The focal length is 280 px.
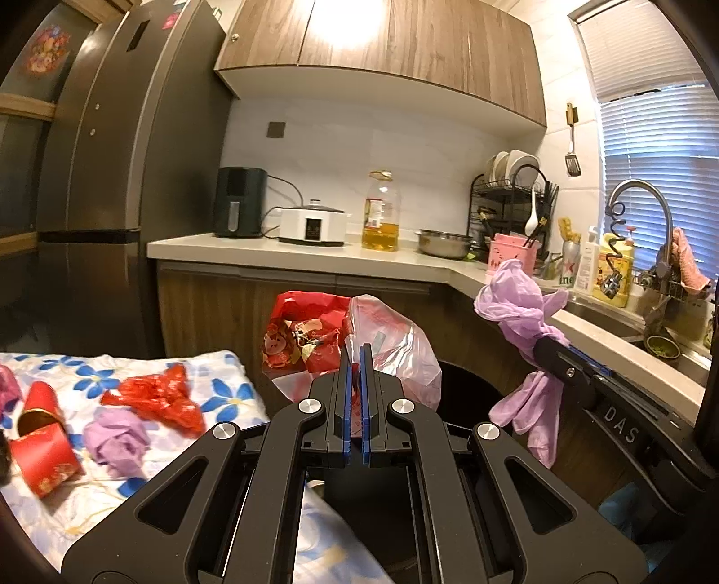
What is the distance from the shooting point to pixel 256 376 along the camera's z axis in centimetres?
86.3

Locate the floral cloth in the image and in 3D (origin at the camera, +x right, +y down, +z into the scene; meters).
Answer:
[224, 387], at (-0.209, 0.160, 0.376)

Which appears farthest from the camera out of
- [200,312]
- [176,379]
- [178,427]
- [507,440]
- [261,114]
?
[261,114]

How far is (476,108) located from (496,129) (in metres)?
0.26

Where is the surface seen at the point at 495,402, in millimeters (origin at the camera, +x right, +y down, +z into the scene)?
(181, 152, 300)

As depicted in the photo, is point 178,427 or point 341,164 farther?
point 341,164

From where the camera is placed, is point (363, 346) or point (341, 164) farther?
point (341, 164)

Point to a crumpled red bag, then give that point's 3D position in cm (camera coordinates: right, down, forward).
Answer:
[157, 398], at (-25.2, 14.3, 25.8)

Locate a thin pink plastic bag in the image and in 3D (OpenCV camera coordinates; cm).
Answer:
(394, 355), at (1.9, 3.5, 13.4)

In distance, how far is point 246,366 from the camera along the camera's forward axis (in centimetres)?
84.9

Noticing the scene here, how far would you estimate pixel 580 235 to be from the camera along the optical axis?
772 mm

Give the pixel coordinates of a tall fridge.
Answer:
(112, 180)

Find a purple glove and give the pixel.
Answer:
(117, 439)

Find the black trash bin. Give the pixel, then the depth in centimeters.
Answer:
(467, 391), 35.1 centimeters

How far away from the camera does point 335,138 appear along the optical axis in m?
1.23

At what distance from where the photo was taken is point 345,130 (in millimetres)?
1220

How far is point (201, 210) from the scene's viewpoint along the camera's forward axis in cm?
107.7

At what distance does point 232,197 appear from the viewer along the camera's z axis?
3.284 feet

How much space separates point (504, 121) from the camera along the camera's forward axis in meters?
1.04

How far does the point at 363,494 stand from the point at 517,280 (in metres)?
0.24

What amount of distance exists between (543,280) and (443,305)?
1.497ft

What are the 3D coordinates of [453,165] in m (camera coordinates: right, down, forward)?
(0.518, -0.647, 1.300)

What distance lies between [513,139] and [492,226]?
595 millimetres
